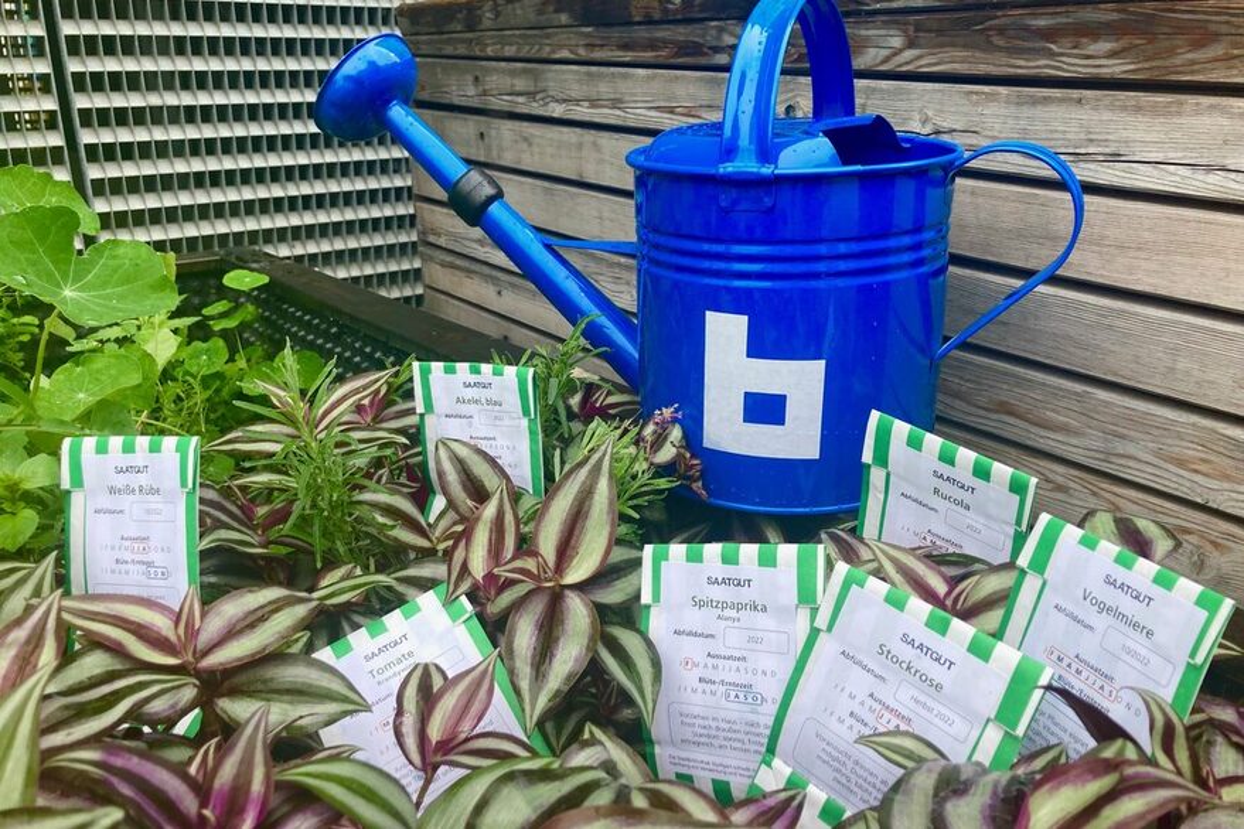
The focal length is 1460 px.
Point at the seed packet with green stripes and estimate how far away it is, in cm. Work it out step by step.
Location: (889, 693)
Edge pixels: (770, 739), (1016, 651)
Size in pixels = √((1016 - 770)² + (739 - 651)²) = 261 px
Actual size ≈ 10.9 cm
Depth = focal length · actual size / size in pixels = 1460 · 10.9 / 261 = 61.0 cm
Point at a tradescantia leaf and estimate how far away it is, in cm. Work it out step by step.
Location: (289, 693)
Edge pixels: (217, 691), (367, 702)
Size in pixels = √((367 - 217)² + (702 - 691)²) = 150 px
Actual size ≈ 6.3 cm
Depth = focal length · actual size / size in pixels = 1460 · 6.3 / 150 = 61.3 cm
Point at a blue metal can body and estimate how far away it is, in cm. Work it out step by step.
Location: (790, 310)
Edge pixels: (762, 508), (815, 126)
Size in pixels = √((815 - 762)² + (508 - 126)²) = 386 px
Actual size ≈ 21.6 cm
Depth = focal length · actual size / size in pixels = 1460 · 21.6 / 386 = 81.7 cm
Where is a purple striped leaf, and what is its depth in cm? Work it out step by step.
Location: (130, 783)
Edge pixels: (50, 757), (197, 807)
Size in pixels = √((197 - 50)² + (807 - 757)²) = 155 px
Actual size ≈ 5.7 cm
Depth = focal length · actual size / size in pixels = 1460 · 5.7 / 155 = 53.7 cm
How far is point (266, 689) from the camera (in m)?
0.614
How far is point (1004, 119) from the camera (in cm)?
92.2
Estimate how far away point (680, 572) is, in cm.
66.5
